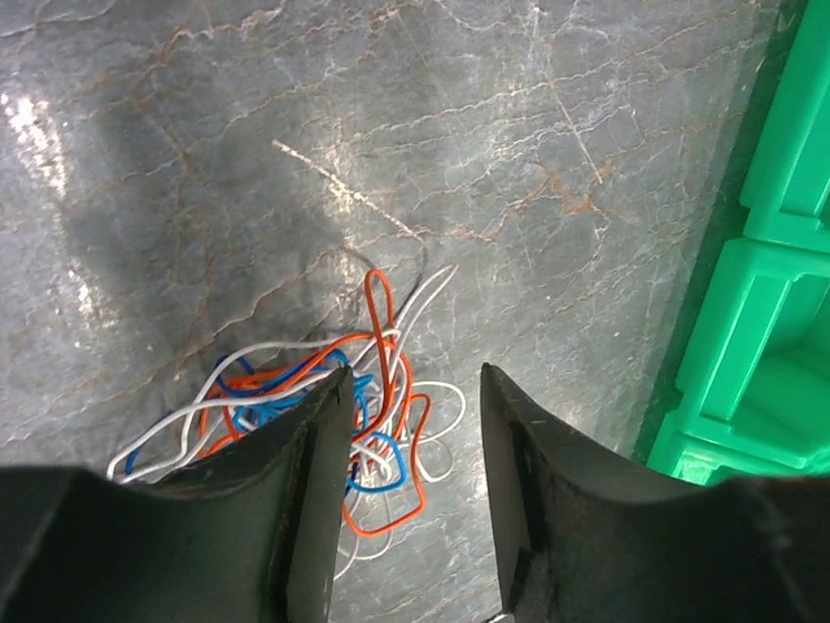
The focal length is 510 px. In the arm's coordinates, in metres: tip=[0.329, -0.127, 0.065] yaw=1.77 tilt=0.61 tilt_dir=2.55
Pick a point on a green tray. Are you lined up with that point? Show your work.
Green tray: pixel (785, 191)
Spot straight below the gripper: (349, 305)
Error right in the image ≈ 0.203 m
Error up in the image ≈ 0.030 m
Image right, in the arm's axes = (cos(yaw), sin(yaw)) = (cos(1.77), sin(1.77)) = (-0.198, 0.980)
Image up, in the arm's axes = (-sin(yaw), cos(yaw)) = (-0.980, -0.198)
Move = error right × image right + error up × image up = 0.203 × (-0.198, 0.980) + 0.030 × (-0.980, -0.198) = (-0.070, 0.193) m
New position = tip + move = (0.329, -0.127) + (-0.070, 0.193) = (0.259, 0.066) m
Distance to move = √((-0.070)² + 0.193²) = 0.205 m
Lined up (within 0.02 m)? 0.205 ≥ 0.02, so no
